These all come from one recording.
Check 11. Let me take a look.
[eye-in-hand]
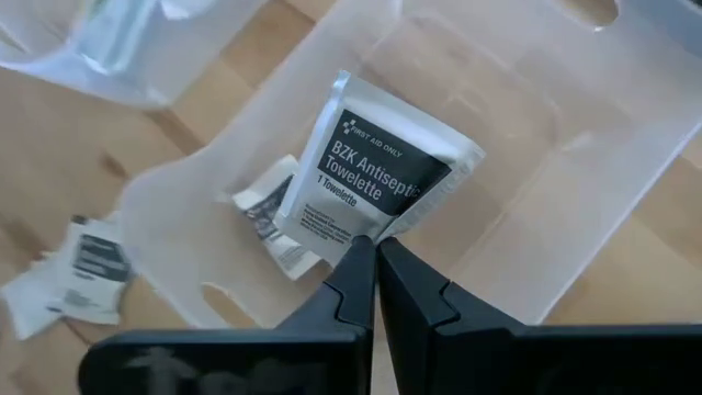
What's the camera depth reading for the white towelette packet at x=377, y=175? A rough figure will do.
105 millimeters

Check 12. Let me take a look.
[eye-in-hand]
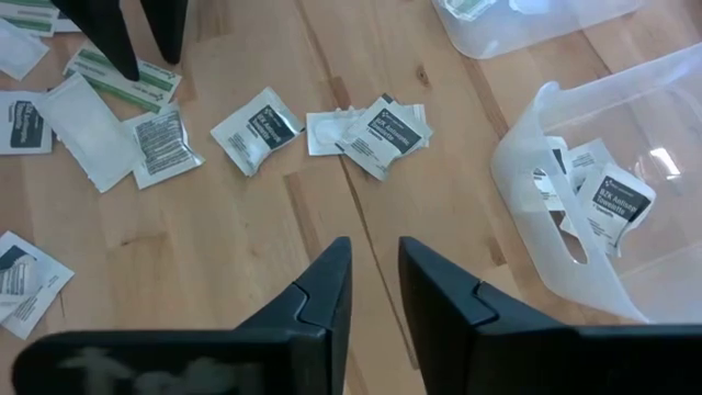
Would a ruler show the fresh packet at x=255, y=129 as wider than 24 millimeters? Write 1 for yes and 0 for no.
1

